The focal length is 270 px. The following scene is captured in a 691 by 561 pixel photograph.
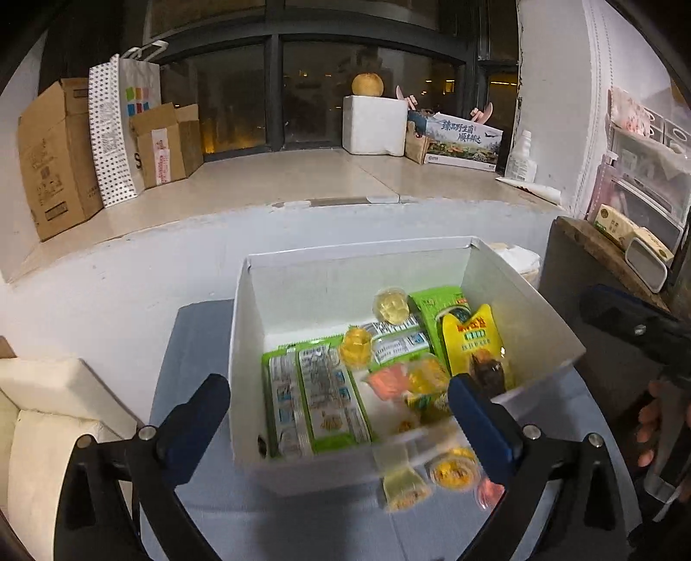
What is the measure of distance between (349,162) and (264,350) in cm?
49.9

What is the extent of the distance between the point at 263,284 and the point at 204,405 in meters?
0.213

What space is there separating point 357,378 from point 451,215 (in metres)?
0.333

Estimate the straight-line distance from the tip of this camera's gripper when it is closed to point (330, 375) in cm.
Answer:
13.7

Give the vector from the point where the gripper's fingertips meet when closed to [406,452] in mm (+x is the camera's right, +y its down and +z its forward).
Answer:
(42, 63, 16)

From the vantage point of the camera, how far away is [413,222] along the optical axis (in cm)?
42.2

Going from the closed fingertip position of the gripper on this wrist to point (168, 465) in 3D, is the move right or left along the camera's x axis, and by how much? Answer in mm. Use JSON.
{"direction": "left", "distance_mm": 49}

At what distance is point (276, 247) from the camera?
38.9cm

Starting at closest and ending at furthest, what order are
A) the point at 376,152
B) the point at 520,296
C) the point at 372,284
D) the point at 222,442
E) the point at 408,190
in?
the point at 222,442 → the point at 520,296 → the point at 372,284 → the point at 408,190 → the point at 376,152

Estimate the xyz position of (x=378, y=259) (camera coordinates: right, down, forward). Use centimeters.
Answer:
(4.3, -4.5, 29.6)

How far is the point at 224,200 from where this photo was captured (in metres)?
0.379

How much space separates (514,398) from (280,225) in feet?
1.158

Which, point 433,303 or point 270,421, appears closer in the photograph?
point 270,421

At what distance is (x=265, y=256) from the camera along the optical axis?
0.873 feet

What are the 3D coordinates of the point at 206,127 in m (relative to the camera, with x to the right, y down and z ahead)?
(-0.438, -0.561, 0.654)

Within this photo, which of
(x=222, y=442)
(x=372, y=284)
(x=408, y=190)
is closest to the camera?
(x=222, y=442)

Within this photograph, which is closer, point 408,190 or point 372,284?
point 372,284

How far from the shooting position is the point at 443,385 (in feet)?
0.832

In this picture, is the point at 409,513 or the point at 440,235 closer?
the point at 409,513

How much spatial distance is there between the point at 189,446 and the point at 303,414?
0.538ft

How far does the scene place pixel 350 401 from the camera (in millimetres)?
241

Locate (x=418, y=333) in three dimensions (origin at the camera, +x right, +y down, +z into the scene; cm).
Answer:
(9.5, 4.3, 31.6)

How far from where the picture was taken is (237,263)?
387 mm

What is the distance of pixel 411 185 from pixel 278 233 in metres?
0.266

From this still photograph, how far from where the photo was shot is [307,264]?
0.281 meters

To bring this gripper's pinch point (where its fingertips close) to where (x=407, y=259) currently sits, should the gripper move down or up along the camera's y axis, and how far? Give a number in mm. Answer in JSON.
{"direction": "up", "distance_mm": 82}

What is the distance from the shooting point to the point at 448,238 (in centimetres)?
30.3
